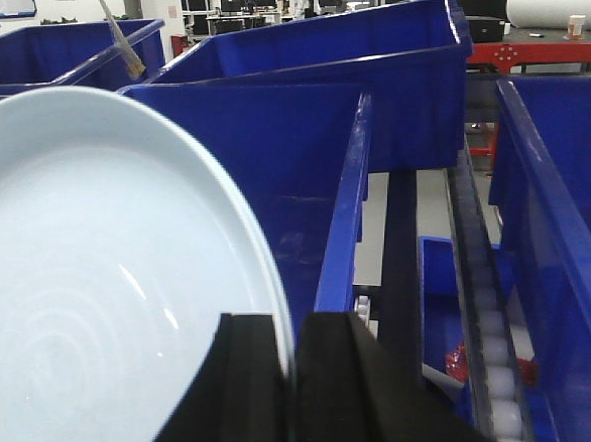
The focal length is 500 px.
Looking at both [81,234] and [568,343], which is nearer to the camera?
[81,234]

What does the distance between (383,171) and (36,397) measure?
613 millimetres

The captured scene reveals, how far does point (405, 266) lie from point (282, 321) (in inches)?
18.19

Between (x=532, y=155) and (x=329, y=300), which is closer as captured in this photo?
(x=329, y=300)

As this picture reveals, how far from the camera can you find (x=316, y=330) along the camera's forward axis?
107 millimetres

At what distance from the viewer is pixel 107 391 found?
0.173 meters

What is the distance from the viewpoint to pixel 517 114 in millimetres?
508

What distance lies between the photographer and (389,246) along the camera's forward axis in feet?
1.935

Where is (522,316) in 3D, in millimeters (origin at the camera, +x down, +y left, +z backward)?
(90, -212, -475)

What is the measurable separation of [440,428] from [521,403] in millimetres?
398

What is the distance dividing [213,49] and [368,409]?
101.6 centimetres

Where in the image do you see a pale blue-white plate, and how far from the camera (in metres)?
[94,291], 0.185 metres

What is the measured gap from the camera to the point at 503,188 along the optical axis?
613 mm

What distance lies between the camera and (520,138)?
0.462 meters

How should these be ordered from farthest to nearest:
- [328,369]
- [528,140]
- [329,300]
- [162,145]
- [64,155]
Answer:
[528,140]
[329,300]
[64,155]
[162,145]
[328,369]

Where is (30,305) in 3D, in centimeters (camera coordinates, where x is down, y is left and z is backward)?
(3.2, 9.9, -18.7)

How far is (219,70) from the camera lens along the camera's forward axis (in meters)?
1.020

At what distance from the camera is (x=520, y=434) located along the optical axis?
0.402 m
